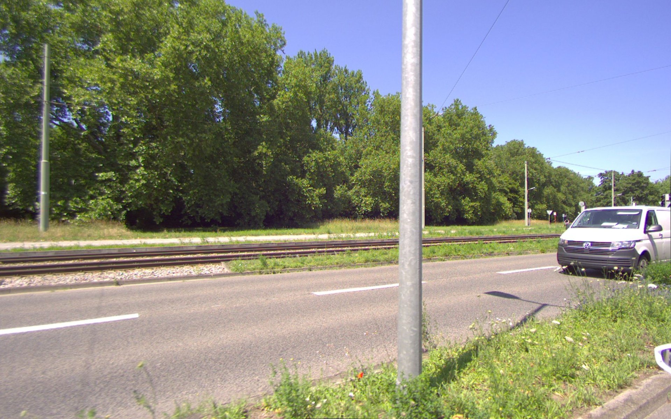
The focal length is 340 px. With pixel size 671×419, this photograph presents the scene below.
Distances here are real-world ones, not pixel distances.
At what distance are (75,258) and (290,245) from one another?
7.97m

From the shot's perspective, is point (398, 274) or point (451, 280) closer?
point (451, 280)

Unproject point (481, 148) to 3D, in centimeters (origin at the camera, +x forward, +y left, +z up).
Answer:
(6259, -2616, 1113)

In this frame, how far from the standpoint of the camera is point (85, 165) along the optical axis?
2484 centimetres

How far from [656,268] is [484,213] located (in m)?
60.3

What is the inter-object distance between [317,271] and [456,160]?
53531mm

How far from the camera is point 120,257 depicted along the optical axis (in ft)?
36.0

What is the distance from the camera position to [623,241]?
909 cm

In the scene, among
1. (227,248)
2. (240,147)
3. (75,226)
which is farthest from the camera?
(240,147)

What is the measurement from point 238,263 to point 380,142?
48.7 metres

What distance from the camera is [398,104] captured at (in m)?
2.38

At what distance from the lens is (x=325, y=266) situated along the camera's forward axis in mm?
10547

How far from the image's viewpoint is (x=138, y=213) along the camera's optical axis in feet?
119

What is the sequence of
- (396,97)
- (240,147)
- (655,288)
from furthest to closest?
(240,147) → (655,288) → (396,97)

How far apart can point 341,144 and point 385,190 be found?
1027cm

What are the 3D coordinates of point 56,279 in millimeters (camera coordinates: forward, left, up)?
(7933, 6493, -1503)

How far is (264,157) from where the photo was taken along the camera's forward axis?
1136 inches

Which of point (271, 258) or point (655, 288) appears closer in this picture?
point (655, 288)

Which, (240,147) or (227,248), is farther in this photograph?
(240,147)

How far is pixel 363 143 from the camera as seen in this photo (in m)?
56.8

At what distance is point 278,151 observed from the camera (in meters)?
43.9

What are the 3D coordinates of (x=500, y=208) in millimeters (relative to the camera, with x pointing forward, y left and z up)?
(64111, -30202, 693)

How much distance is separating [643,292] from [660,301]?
2.81ft
